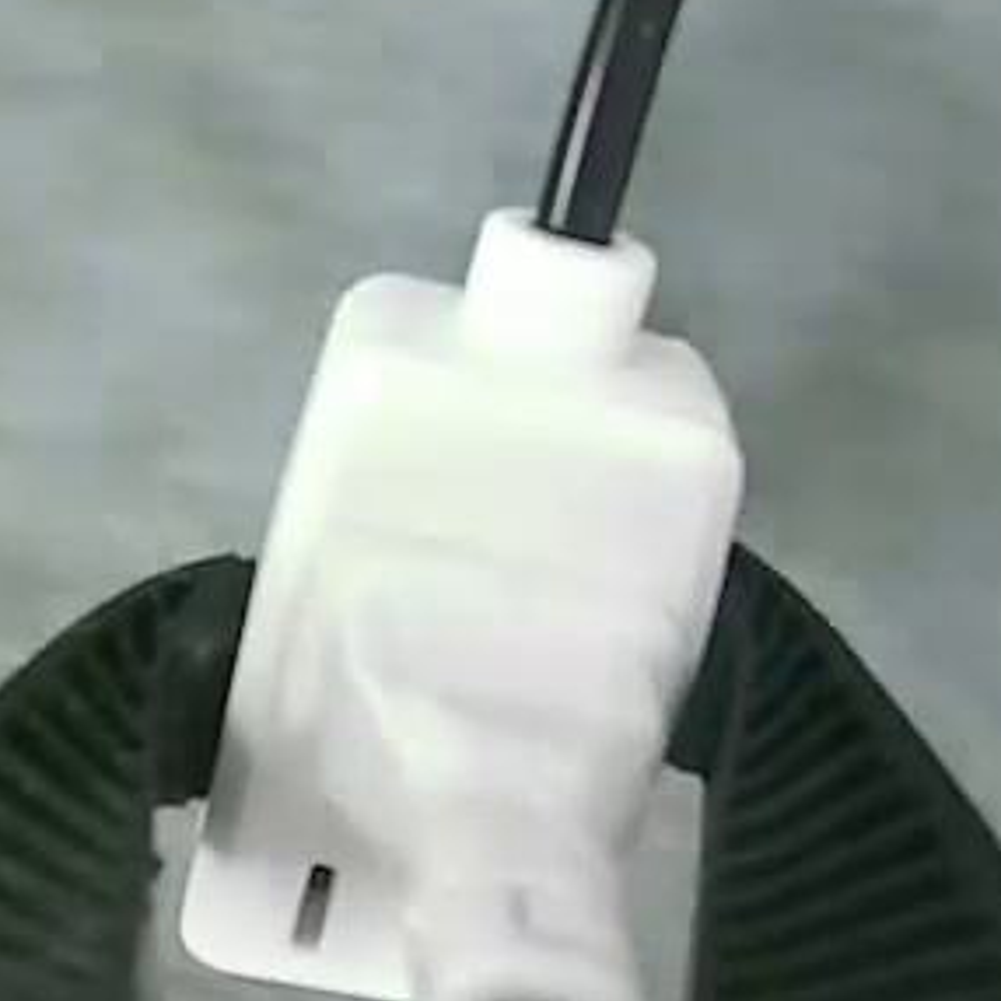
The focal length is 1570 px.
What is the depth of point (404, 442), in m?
0.114
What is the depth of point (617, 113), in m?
0.117
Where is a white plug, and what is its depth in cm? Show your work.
Position in the image: (512, 477)
Endpoints: (249, 610), (688, 681)
Apparent size = sqrt((688 - 249)**2 + (681 - 610)**2) = 445 px
Actual size ~ 3.3 cm
Distance from the camera = focal length * actual size / apparent size = 1570 * 3.3 / 445 = 11.6 cm
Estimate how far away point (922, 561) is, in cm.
16.6
